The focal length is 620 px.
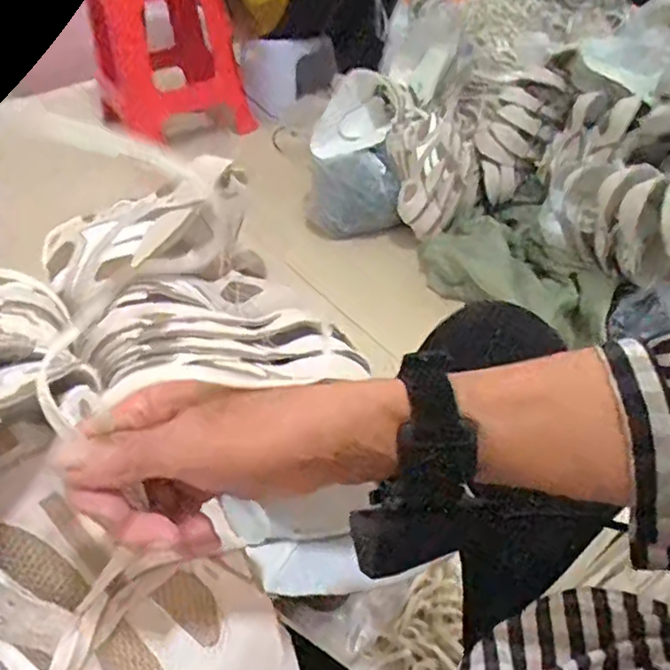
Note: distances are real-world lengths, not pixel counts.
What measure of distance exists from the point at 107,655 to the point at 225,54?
2.09m

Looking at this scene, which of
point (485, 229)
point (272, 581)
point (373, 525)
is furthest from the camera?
point (485, 229)

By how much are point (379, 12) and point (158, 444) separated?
2235 millimetres

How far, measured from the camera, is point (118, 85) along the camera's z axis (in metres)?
2.05

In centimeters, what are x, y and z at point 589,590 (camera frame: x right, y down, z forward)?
(16.1, 16.2, 39.1)

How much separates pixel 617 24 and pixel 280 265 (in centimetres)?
163.4

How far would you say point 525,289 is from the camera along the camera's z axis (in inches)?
49.90

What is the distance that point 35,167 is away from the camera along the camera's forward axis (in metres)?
2.09

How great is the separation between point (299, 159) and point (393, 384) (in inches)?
69.61

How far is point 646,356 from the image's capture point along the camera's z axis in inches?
11.02

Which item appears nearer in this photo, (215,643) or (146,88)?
(215,643)

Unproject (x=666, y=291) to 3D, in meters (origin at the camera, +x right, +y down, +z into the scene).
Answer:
(0.585, -0.077, 1.087)

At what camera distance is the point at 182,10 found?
197.4 centimetres

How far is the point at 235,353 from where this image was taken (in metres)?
0.50

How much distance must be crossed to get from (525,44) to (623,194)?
54.09 inches

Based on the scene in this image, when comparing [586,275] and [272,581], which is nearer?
[272,581]

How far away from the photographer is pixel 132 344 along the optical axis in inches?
20.45

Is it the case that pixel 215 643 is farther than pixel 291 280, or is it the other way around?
pixel 291 280

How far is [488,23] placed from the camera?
7.327ft

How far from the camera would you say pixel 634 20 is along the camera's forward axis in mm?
2094

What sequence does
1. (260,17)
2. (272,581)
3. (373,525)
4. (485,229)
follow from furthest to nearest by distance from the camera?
(260,17)
(485,229)
(272,581)
(373,525)

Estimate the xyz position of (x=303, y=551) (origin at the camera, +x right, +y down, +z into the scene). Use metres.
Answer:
(-0.024, 0.163, 0.464)

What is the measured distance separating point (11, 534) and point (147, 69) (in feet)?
6.70
